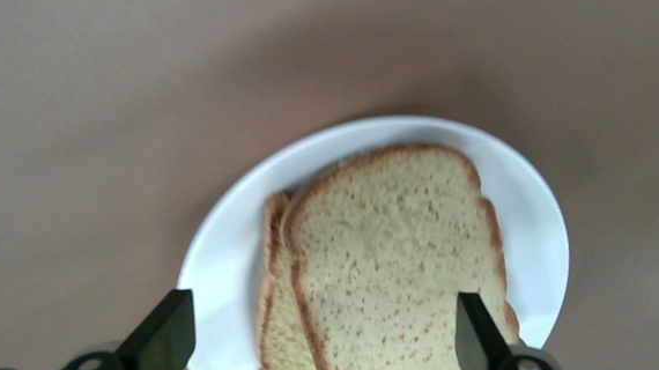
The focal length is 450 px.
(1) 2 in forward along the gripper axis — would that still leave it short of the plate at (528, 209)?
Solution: yep
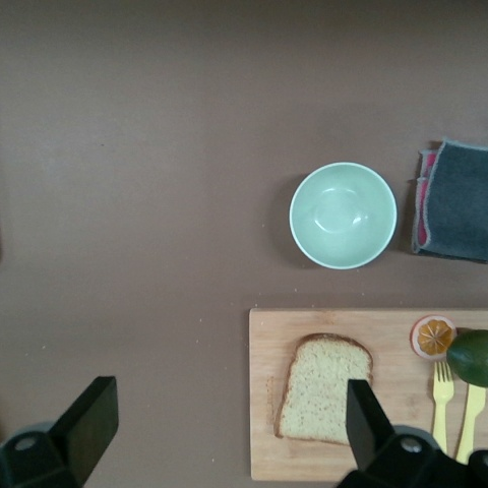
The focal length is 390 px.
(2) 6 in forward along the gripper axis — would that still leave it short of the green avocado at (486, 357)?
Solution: yep
